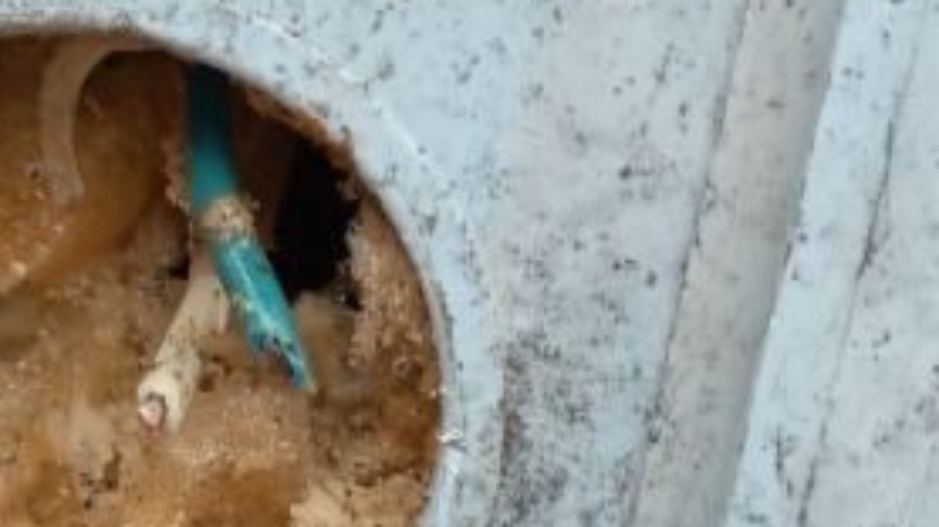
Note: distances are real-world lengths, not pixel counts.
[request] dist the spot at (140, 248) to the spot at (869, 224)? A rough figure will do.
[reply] 2 inches
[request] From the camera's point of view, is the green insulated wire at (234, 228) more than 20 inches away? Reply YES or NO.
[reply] NO
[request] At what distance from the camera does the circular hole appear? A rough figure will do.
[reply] 9 inches
